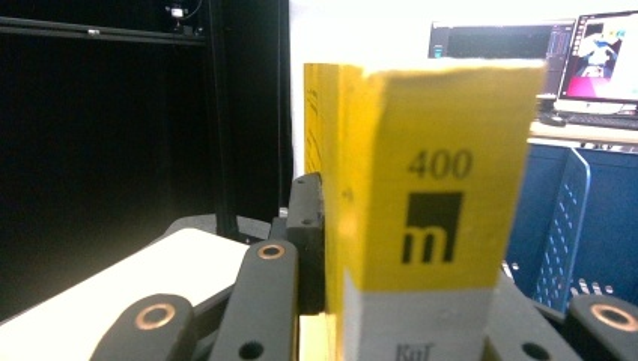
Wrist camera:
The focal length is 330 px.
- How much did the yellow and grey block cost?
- Can't tell from the photo.
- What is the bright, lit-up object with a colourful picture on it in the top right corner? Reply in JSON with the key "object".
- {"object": "computer monitor"}
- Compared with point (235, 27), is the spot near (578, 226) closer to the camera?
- yes
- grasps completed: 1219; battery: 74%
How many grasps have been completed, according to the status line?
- 1219 grasps have been completed.
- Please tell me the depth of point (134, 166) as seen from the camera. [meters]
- around 1.4 meters
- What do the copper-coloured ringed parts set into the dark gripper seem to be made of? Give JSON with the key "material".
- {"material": "metal"}
